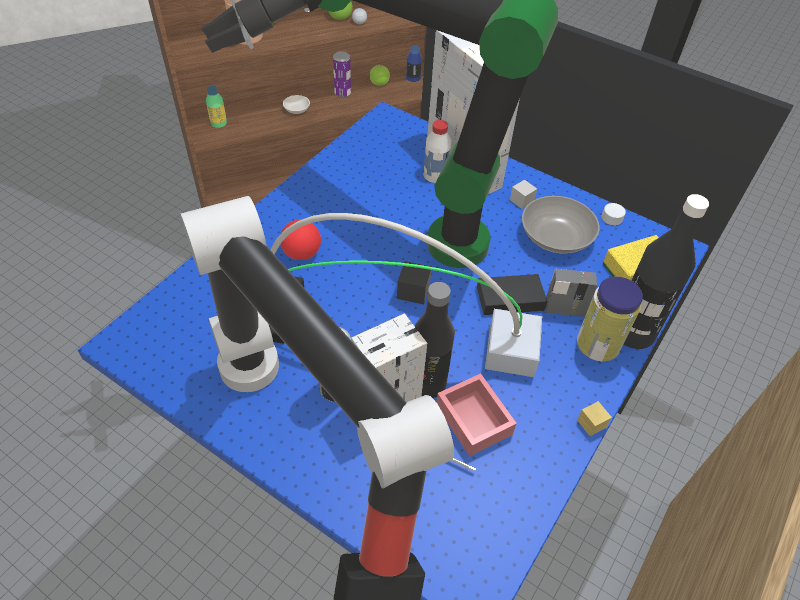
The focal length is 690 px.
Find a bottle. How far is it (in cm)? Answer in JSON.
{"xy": [665, 273], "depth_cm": 102.5}
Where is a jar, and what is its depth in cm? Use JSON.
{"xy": [609, 318], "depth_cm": 106.0}
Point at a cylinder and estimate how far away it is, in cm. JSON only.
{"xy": [613, 214], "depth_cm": 134.3}
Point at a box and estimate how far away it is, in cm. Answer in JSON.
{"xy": [570, 292], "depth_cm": 116.2}
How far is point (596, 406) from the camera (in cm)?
105.7
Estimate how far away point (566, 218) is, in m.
1.350
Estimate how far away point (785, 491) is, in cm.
95.0
